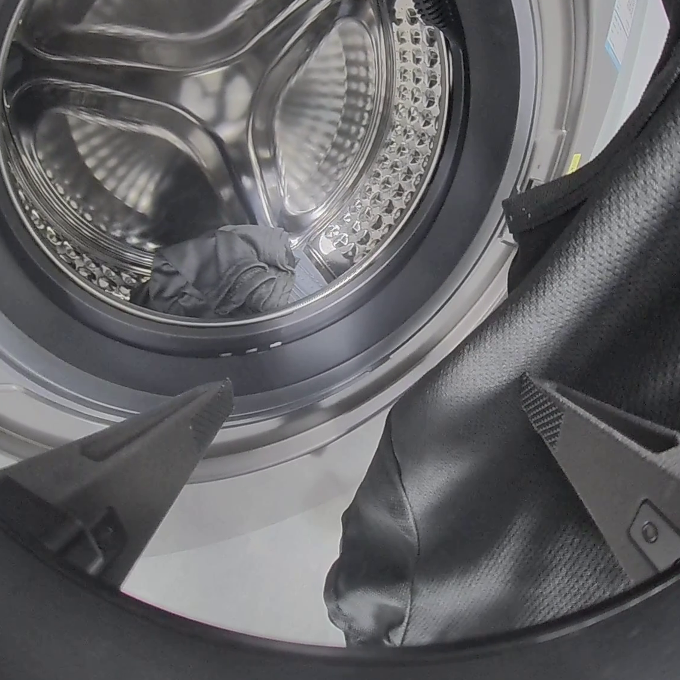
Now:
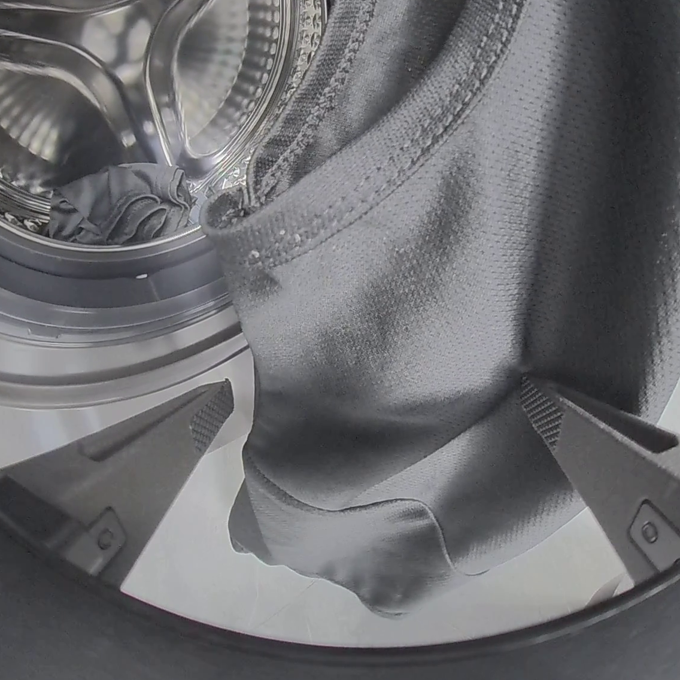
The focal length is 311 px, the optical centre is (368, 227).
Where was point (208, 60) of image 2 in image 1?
[301, 115]
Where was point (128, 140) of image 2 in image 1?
[227, 194]
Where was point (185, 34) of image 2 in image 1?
[286, 93]
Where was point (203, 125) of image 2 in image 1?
[301, 181]
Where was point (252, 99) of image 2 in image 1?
[349, 153]
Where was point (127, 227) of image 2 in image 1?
[235, 295]
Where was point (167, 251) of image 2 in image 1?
[284, 325]
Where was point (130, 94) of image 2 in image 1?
[231, 151]
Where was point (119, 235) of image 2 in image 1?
[226, 303]
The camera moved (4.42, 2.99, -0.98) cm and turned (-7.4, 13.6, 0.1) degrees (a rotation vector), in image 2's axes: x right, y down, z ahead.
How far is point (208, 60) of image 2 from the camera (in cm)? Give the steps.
Same point in image 1: (301, 115)
Lens distortion: too large to triangulate
Estimated depth ≈ 37.6 cm
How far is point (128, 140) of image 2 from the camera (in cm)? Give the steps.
Same point in image 1: (227, 194)
Lens distortion: too large to triangulate
Estimated depth ≈ 34.8 cm
